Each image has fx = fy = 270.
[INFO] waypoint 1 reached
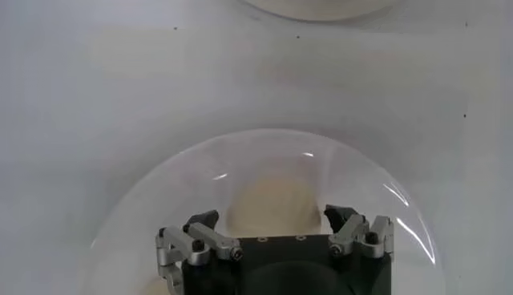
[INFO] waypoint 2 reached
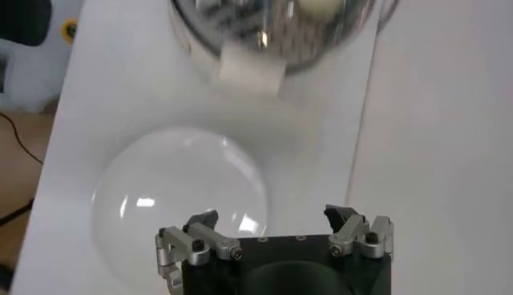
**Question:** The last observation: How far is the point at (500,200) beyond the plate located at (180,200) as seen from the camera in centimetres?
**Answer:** Roughly 27.7 centimeters farther from the camera.

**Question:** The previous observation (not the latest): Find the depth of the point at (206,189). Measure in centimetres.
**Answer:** Depth: 22.8 centimeters.

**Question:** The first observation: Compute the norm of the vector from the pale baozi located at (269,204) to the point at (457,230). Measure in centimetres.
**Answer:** Approximately 20.1 centimeters.

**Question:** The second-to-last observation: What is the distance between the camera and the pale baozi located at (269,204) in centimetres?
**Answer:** The depth is 22.6 centimeters.

